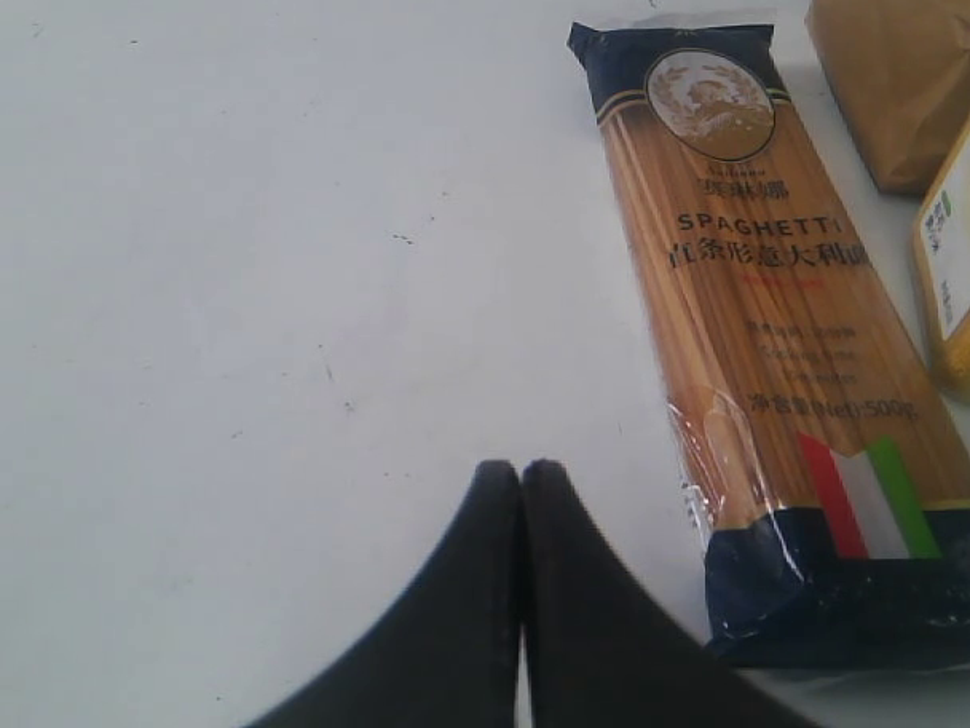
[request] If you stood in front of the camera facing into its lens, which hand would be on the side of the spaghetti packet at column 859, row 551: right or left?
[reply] left
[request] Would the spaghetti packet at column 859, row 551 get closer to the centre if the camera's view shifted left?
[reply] no
